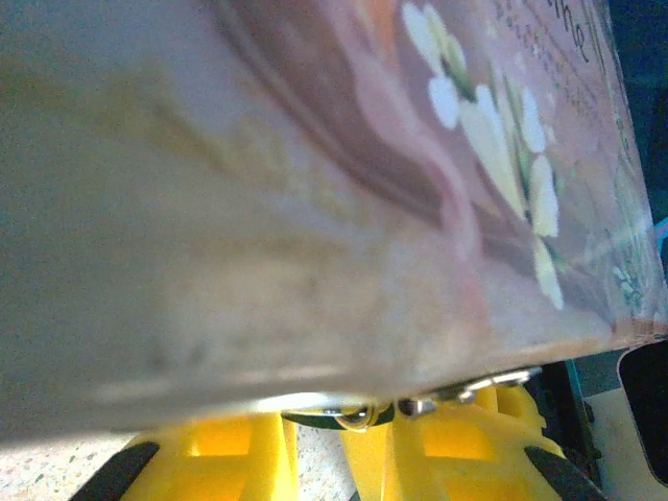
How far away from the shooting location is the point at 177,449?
0.200 feet

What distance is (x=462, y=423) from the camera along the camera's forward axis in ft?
0.225

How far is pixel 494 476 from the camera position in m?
0.055

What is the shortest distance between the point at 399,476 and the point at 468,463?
10 mm

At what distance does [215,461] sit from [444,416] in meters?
0.039

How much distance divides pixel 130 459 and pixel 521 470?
55 millimetres

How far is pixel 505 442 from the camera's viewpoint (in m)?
0.062

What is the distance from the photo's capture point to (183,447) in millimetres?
61

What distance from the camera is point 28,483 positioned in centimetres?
12.8

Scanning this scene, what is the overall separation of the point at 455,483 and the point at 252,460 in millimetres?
29

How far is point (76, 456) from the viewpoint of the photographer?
0.140 metres

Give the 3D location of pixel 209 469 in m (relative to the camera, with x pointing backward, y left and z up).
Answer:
(-0.057, 0.018, -0.031)

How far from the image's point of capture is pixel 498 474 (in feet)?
0.180

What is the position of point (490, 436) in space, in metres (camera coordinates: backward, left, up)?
(-0.064, -0.025, -0.030)

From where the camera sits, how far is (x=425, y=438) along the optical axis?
0.070m

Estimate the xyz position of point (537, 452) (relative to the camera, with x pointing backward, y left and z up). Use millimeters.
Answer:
(-60, -30, -30)
